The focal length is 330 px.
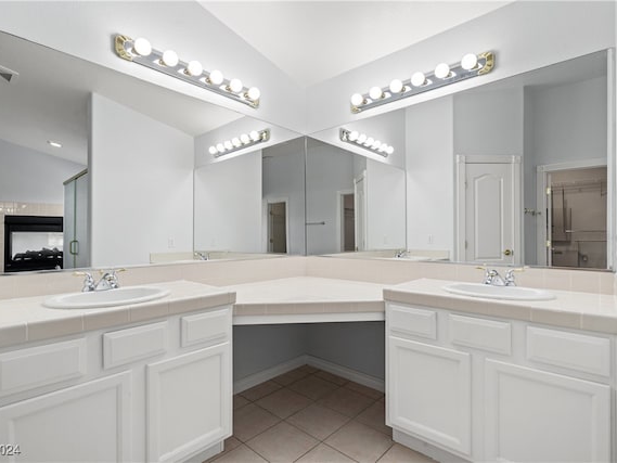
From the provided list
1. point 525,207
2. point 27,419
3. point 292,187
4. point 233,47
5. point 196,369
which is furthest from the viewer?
point 292,187

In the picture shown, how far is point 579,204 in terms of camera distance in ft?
5.53

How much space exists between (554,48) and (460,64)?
45cm

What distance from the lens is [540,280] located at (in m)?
1.74

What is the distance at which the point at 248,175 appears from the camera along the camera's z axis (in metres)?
2.56

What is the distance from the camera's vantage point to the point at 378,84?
2.44m

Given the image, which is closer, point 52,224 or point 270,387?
point 52,224

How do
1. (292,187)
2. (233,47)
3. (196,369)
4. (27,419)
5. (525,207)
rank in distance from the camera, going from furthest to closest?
(292,187), (233,47), (525,207), (196,369), (27,419)

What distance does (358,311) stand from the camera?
1753mm

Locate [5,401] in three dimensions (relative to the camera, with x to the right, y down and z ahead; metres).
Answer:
(-0.93, 0.52, 1.00)

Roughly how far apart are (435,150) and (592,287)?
1106 millimetres

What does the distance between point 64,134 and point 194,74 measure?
0.80 m

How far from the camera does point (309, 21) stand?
2105mm

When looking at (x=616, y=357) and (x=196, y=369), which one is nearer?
(x=616, y=357)

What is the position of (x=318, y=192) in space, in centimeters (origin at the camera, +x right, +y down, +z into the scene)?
(8, -33, 278)

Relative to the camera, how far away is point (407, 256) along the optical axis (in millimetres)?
2252

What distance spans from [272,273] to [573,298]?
5.97 feet

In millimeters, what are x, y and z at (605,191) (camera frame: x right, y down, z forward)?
(1428, -193, 1602)

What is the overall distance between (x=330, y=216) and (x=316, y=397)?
1.35 meters

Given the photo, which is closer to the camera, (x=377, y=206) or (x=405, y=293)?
(x=405, y=293)

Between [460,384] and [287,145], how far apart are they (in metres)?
2.07

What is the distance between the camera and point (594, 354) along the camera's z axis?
1.18 meters

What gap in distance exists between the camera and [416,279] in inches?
84.4
